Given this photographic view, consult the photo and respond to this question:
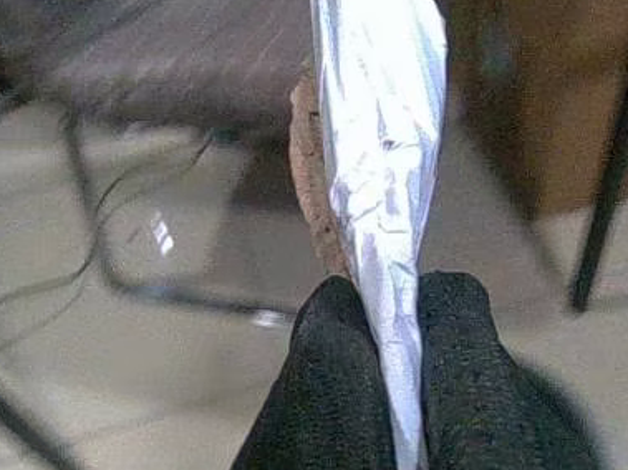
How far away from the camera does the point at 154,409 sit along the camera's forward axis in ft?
2.97

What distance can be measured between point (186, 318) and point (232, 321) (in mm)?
71

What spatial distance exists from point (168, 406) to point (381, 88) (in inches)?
33.98

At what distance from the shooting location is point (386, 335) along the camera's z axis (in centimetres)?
7.4

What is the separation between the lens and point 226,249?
108.1 centimetres

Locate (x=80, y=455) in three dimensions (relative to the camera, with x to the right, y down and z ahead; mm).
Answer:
(-304, 289, 876)

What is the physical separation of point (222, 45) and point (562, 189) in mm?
562

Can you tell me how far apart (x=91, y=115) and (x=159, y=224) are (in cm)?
39.9

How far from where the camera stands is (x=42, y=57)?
739 mm

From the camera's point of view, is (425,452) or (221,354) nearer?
(425,452)

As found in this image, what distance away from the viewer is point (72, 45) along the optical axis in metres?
0.76

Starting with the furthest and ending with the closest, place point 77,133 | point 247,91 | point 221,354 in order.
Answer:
point 221,354
point 77,133
point 247,91

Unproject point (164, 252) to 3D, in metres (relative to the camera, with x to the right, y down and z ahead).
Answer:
(-0.238, 0.029, 1.090)

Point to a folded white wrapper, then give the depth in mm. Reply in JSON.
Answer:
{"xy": [381, 111], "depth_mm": 102}

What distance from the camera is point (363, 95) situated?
0.338ft

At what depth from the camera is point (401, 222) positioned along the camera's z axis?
90 millimetres

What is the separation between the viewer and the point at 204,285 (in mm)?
1035

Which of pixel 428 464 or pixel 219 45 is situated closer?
pixel 428 464
